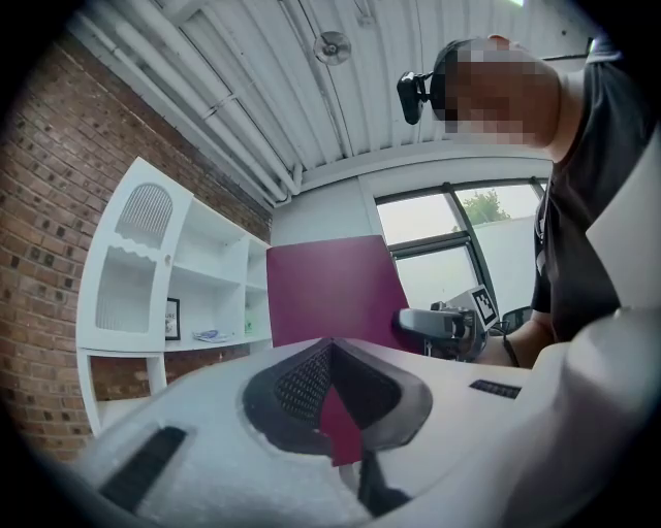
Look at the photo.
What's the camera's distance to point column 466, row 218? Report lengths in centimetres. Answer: Its depth is about 129 cm.
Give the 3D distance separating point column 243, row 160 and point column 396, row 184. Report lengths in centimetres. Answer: 148 cm
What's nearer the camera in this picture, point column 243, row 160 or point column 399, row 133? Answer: Point column 243, row 160 is in front.
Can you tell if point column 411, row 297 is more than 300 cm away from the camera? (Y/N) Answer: N.
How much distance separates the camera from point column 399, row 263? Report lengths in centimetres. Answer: That's 146 cm.
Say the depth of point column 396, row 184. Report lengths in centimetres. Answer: Point column 396, row 184 sits about 152 cm away.
